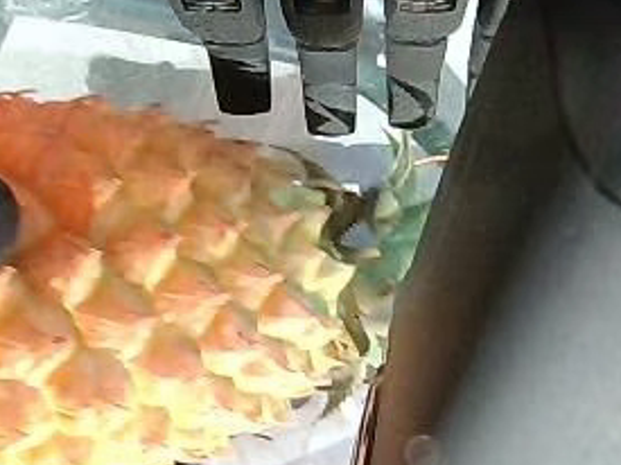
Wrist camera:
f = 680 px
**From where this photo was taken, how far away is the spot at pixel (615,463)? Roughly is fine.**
7 centimeters

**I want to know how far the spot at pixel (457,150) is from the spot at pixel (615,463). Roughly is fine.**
3 centimeters

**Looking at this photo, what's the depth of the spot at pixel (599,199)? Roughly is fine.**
5 centimeters

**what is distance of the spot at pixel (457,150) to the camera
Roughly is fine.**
7 centimeters

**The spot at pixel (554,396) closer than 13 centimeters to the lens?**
Yes

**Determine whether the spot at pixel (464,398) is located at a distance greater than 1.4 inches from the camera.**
Yes

